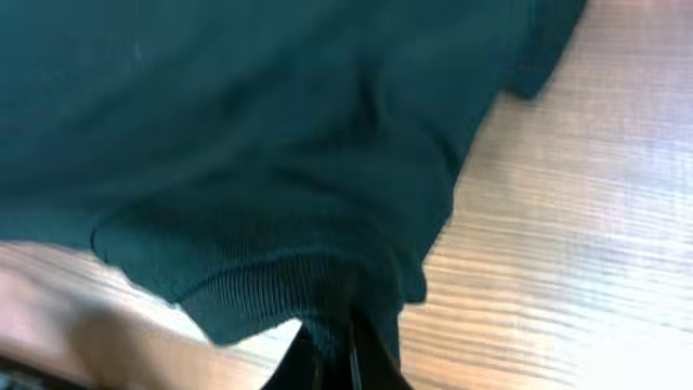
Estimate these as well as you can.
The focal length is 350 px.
The distance from the camera to the spot at pixel (485, 74) is 201 mm.
The z-distance from the camera to the spot at pixel (626, 222) is 194 mm.
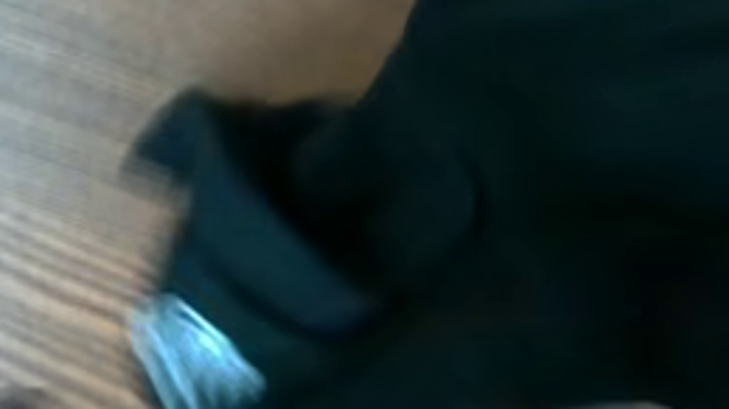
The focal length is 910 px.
The distance from the camera to the spot at pixel (138, 295) is 277 mm.
The z-distance from the camera to the spot at pixel (63, 99) is 256 mm.
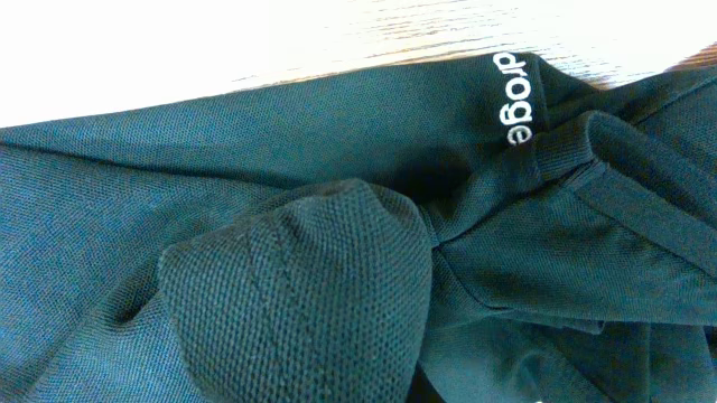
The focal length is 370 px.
The distance from the camera to the spot at pixel (630, 369) is 163 mm.
The z-distance from the camera to the spot at pixel (149, 219) is 129 mm.
